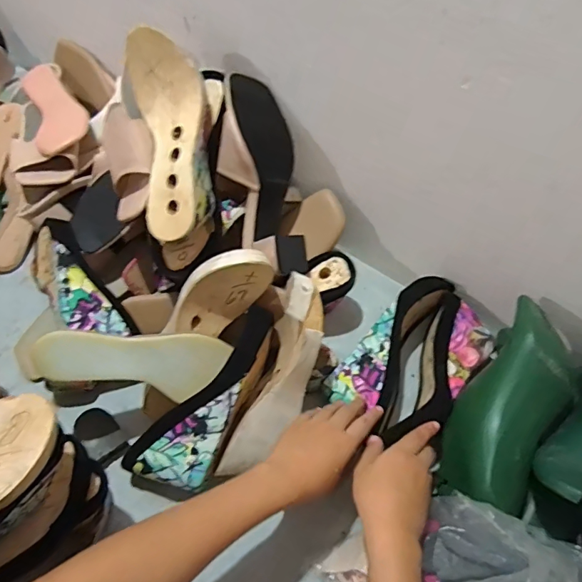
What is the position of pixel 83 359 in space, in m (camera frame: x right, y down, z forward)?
(-0.216, 0.072, 0.465)

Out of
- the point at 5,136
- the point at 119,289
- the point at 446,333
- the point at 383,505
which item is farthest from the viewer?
the point at 5,136

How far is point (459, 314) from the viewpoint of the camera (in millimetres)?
597

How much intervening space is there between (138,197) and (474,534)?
19.10 inches

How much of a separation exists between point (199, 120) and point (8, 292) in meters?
0.368

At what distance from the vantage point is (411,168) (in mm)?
544

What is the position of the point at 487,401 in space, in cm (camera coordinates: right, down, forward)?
(20.1, 11.5, 49.4)

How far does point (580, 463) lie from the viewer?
453mm

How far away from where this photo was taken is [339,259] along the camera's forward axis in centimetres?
61.8

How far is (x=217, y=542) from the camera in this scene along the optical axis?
0.354m

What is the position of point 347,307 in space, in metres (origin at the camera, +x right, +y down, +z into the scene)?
(0.076, 0.025, 0.653)

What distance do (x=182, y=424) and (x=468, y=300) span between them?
15.58 inches

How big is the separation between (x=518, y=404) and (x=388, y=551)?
0.689 feet

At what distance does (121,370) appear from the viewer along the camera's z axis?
0.492 metres

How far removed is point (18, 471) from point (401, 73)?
479mm

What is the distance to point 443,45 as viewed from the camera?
44.4 centimetres

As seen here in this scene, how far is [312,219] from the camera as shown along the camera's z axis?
2.091 feet

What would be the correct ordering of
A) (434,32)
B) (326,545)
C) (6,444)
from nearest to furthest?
(6,444)
(434,32)
(326,545)

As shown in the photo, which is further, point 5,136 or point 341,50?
point 5,136

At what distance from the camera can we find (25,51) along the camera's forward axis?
87.6 centimetres

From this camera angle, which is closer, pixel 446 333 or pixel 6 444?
pixel 6 444

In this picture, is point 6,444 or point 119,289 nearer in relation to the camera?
point 6,444

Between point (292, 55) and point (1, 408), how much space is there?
454 mm
